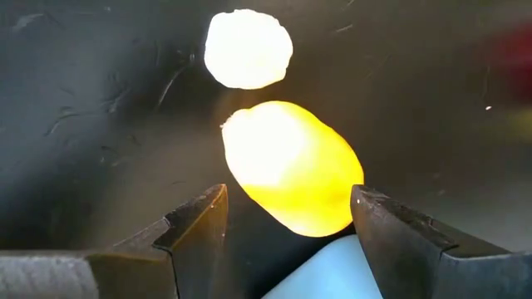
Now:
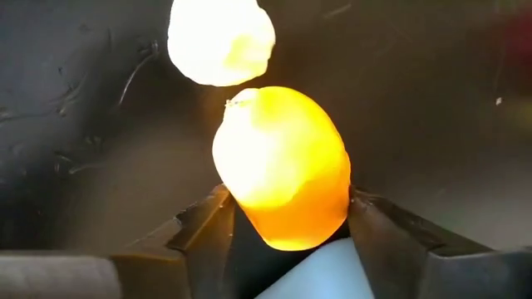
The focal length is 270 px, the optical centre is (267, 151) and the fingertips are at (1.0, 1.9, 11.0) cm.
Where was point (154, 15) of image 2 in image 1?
[193, 28]
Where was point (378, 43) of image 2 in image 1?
[379, 56]
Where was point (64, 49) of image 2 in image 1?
[118, 58]
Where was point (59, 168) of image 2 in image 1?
[103, 160]
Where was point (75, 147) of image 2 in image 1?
[118, 142]
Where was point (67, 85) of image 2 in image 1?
[118, 88]
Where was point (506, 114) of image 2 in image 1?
[497, 121]
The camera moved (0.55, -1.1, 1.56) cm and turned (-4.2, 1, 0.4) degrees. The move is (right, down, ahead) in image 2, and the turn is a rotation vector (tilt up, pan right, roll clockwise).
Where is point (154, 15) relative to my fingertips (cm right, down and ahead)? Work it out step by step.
Same point in image 1: (193, 28)
Lens distortion: small
With the camera's turn undone = (193, 28) rotated by (4.2, -1, -0.4) degrees = (184, 3)
Shift in x = 184 - 154 = 30 px
Pixels from centre = 184 - 267 = -83 px
Depth = (focal length * move right - pixels from centre * move ahead) / shift = (270 * 0.55 - (-83) * 1.56) / 30 = (148.5 - (-129.48)) / 30 = 277.98 / 30 = 9.3 cm
Right of the camera = (x - centre x) * depth / focal length = (154 - 267) * 9.3 / 270 = -3.9 cm
Down from the camera = (y - centre y) * depth / focal length = (15 - 151) * 9.3 / 270 = -4.7 cm
Offset = (right, down, depth) - fingertips = (-3.9, -4.7, 9.3) - (1.0, 1.9, 11.0) = (-4.9, -6.6, -1.7) cm
Between the fingers? no
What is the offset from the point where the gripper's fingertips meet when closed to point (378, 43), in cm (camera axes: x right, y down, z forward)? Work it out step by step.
Same point in image 1: (379, 56)
Lens distortion: small
With the camera's turn undone = (379, 56) rotated by (4.2, -1, -0.4) degrees = (376, 33)
Shift in y = 33 - 43 = -10 px
Pixels from centre = 33 - 151 = -118 px
Depth = (focal length * move down - pixels from centre * move ahead) / shift = (270 * (-1.1) - (-118) * 1.56) / (-10) = (-297 - (-184.08)) / (-10) = -112.92 / (-10) = 11.3 cm
Right of the camera = (x - centre x) * depth / focal length = (378 - 267) * 11.3 / 270 = 4.6 cm
Down from the camera = (y - centre y) * depth / focal length = (43 - 151) * 11.3 / 270 = -4.5 cm
Offset = (right, down, depth) - fingertips = (4.6, -4.5, 11.3) - (1.0, 1.9, 11.0) = (3.6, -6.4, 0.3) cm
Between the fingers? no
